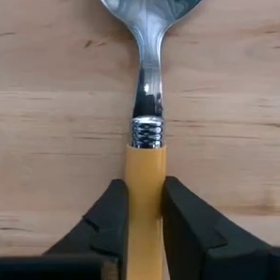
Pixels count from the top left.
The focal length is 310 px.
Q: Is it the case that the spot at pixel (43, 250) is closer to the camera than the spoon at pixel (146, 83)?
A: no
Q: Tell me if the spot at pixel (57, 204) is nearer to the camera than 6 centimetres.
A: no
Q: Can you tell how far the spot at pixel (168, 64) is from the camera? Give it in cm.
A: approx. 10.6 centimetres
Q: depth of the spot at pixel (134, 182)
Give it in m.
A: approx. 0.102 metres
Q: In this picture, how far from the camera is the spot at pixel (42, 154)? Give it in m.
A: approx. 0.110 metres
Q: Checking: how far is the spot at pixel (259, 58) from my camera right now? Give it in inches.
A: approx. 4.3 inches
